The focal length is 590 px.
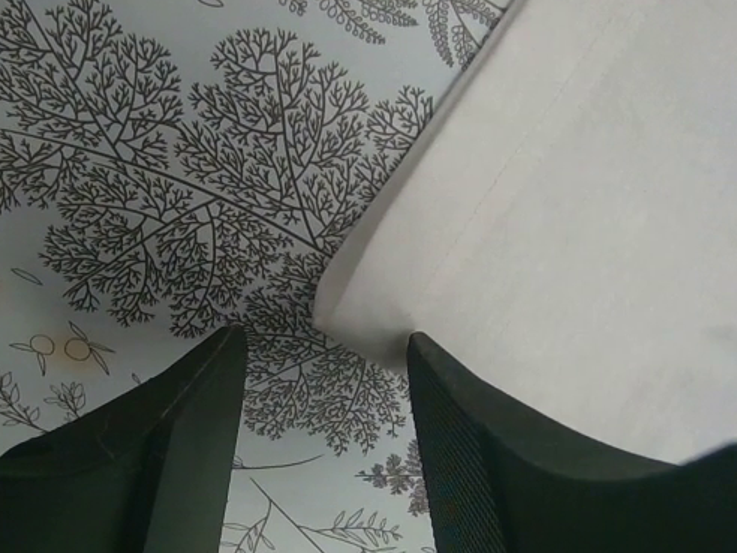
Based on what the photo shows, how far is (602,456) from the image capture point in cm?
7.4

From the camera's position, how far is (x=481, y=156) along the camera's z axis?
0.461 feet

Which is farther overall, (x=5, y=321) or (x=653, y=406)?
(x=653, y=406)

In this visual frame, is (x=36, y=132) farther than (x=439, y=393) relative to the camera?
Yes

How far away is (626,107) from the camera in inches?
5.53

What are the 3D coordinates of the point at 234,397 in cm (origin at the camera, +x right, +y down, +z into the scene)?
(-3.1, 2.8, 13.4)

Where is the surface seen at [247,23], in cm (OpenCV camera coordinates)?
(-2.6, -5.4, 12.3)

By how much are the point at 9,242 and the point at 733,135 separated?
17.7cm

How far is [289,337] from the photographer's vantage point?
0.155 meters

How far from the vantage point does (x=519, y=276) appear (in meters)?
0.156

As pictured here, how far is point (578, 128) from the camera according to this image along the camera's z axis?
14.1cm

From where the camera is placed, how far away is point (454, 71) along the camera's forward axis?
0.435 feet

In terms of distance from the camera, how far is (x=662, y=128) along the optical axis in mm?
144

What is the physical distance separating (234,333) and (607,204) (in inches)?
3.86

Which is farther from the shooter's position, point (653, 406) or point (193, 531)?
point (653, 406)

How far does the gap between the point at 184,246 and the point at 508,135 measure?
82 millimetres

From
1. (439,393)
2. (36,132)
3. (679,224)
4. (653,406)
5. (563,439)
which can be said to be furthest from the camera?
(653,406)

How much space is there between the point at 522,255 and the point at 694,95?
53 millimetres

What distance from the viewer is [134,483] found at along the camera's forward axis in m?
0.067

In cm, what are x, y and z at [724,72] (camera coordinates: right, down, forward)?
(8.2, -4.7, 14.0)

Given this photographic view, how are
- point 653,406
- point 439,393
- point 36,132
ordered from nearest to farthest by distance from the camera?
point 439,393 → point 36,132 → point 653,406

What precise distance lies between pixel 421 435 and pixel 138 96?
96 mm

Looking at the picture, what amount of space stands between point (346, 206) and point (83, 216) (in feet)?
0.207
